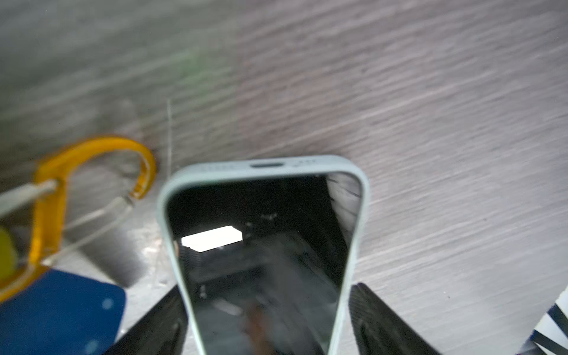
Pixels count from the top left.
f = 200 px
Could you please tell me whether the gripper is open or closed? The gripper looks open, with its dark fingers apart.
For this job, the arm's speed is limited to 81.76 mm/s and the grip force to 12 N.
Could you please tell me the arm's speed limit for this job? The arm's speed limit is 81.76 mm/s.
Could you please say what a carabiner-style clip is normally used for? Clipping or hanging things together
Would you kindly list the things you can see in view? Pale-rimmed phone or case, orange-yellow loop, blue object, striped item
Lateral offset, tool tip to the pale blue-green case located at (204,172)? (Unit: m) It's 0.025 m left.
